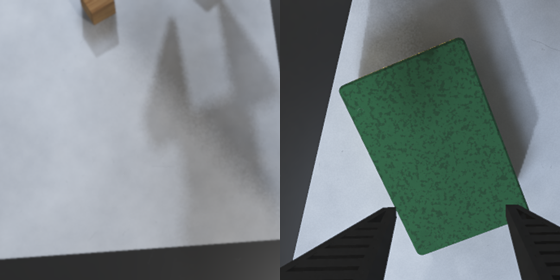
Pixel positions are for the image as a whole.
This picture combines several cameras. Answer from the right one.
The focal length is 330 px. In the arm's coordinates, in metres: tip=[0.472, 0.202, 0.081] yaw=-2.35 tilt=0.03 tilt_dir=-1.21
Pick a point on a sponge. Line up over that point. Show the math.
Sponge: pixel (435, 145)
Spot straight below the gripper: (448, 167)
Offset right in the image ≈ -0.006 m
Offset up in the image ≈ 0.011 m
Image right, in the arm's axes = (cos(yaw), sin(yaw)) = (cos(-2.35), sin(-2.35)) = (-0.703, -0.711)
Image up, in the arm's axes = (-sin(yaw), cos(yaw)) = (0.711, -0.703)
Move = offset right × image right + offset up × image up = -0.006 × (-0.703, -0.711) + 0.011 × (0.711, -0.703) = (0.012, -0.003) m
Target = tip + move = (0.472, 0.202) + (0.012, -0.003) = (0.484, 0.199) m
Distance to move = √(0.012² + (-0.003)²) = 0.012 m
Lined up to begin with (within 0.02 m)? 0.012 < 0.02, so yes
